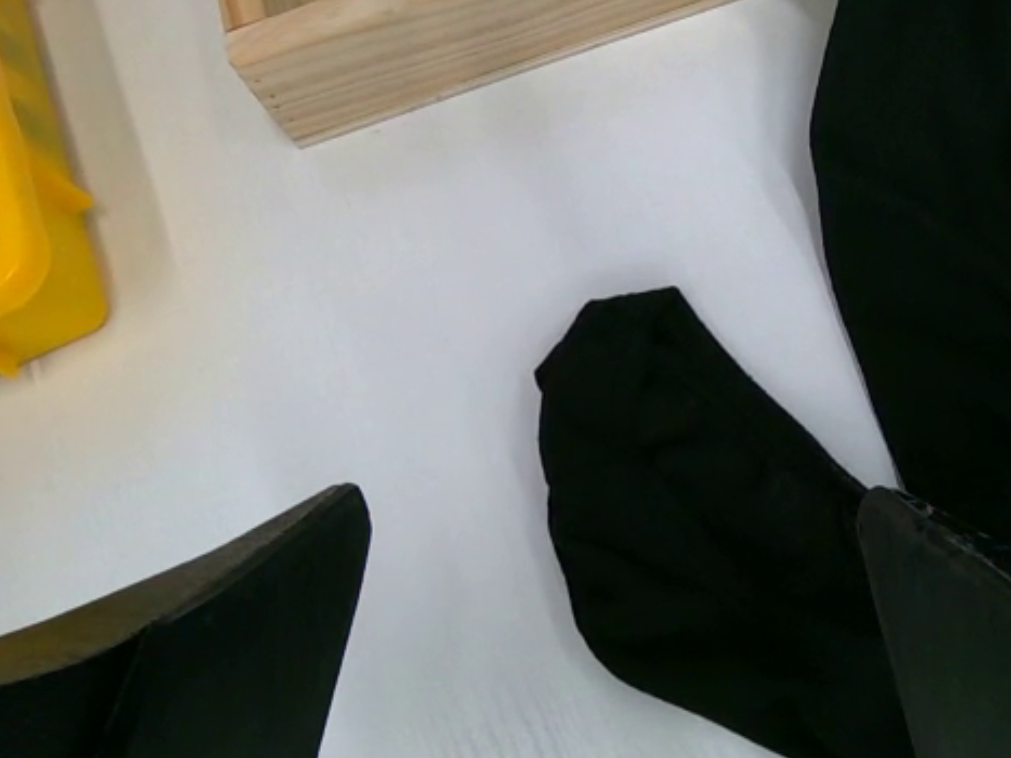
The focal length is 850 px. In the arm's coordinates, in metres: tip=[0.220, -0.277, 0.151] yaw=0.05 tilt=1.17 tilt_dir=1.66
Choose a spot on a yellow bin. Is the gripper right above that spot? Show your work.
Yellow bin: pixel (33, 299)
Where the gripper would land: (658, 586)
Gap right in the picture ~ -0.220 m
Gap up in the picture ~ 0.097 m
Picture right, in the arm's axes = (cos(yaw), sin(yaw)) = (cos(0.05), sin(0.05)) = (0.999, 0.050)
Picture up, in the arm's axes = (-sin(yaw), cos(yaw)) = (-0.050, 0.999)
Move = gap right * picture right + gap up * picture up = -0.220 * (0.999, 0.050) + 0.097 * (-0.050, 0.999) = (-0.225, 0.086) m
Target = tip + move = (0.220, -0.277) + (-0.225, 0.086) = (-0.005, -0.191) m
Distance to move = sqrt((-0.225)**2 + 0.086**2) = 0.241 m
Lined up (within 0.02 m)? 0.241 >= 0.02, so no
